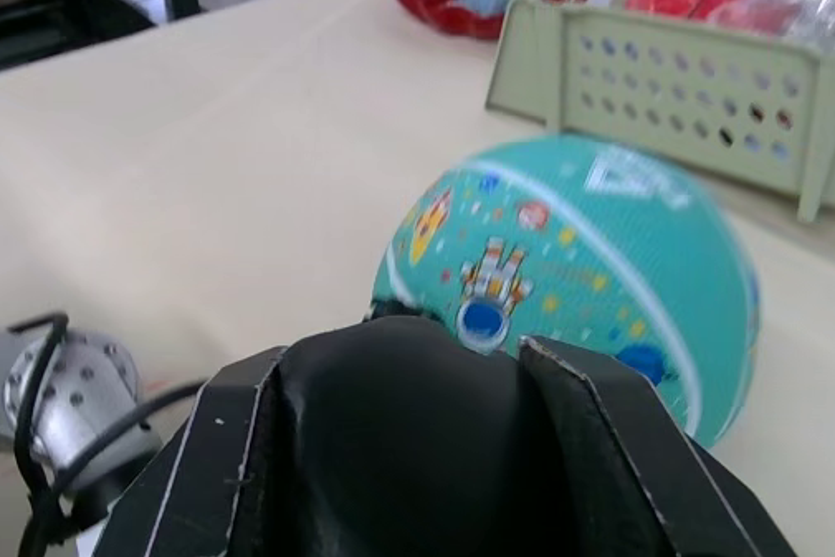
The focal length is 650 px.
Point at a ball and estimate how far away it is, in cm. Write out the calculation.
Position in the image: (577, 240)
Endpoints: (423, 195), (756, 333)
Apparent size = √((756 - 423)² + (333 - 195)²) = 360 px
Physical size ≈ 14.9 cm
Depth = focal length · physical size / apparent size = 650 · 14.9 / 360 = 26.9 cm
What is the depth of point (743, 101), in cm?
45.0
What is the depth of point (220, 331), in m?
0.41
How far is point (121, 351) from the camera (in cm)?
30.8
